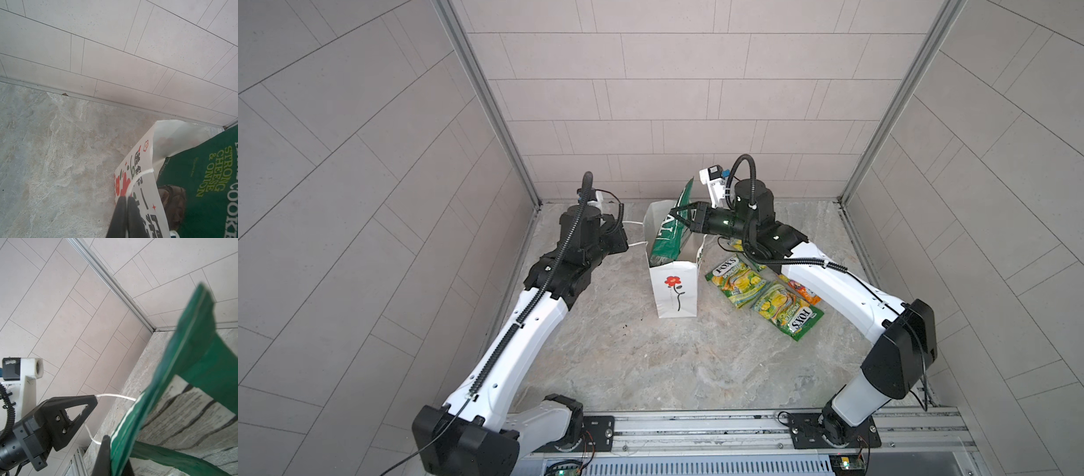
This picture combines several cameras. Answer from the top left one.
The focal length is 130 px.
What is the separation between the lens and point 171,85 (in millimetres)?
537

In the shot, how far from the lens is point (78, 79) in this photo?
0.514 m

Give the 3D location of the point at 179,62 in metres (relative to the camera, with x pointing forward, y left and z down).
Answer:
(0.460, -0.210, -0.183)

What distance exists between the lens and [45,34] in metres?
0.400

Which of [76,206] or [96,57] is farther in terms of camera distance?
[96,57]

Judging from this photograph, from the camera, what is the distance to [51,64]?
46.9 cm

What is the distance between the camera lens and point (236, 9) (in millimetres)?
345

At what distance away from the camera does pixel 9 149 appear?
361mm

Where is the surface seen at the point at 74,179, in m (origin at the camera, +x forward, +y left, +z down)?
(0.366, 0.123, 0.156)

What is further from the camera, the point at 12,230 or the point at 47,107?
the point at 47,107

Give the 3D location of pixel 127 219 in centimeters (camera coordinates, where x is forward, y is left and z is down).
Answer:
(7.3, -0.5, 5.4)

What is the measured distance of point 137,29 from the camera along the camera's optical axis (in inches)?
15.25

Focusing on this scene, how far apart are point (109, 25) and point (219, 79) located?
451mm

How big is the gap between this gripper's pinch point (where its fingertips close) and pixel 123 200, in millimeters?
7

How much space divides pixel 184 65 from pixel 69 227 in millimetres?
569

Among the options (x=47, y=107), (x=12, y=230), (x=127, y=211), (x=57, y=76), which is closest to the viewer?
(x=127, y=211)

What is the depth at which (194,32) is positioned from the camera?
0.388 meters

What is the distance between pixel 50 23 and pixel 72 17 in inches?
2.51

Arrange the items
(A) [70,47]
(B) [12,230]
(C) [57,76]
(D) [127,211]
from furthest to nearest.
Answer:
(C) [57,76]
(A) [70,47]
(B) [12,230]
(D) [127,211]

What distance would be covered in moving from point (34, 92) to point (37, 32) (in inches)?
6.93

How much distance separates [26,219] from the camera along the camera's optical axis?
0.962 ft

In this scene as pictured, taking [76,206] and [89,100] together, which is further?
[89,100]

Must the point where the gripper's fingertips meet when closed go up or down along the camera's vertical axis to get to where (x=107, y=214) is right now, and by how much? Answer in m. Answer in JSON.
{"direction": "down", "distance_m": 0.183}

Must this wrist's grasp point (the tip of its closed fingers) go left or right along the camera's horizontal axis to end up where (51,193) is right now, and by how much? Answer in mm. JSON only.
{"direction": "left", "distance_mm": 174}

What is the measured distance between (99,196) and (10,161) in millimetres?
245

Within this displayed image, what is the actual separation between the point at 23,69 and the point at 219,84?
2.427ft

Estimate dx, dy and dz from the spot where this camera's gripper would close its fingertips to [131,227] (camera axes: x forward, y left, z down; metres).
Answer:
(-0.028, -0.003, -0.005)
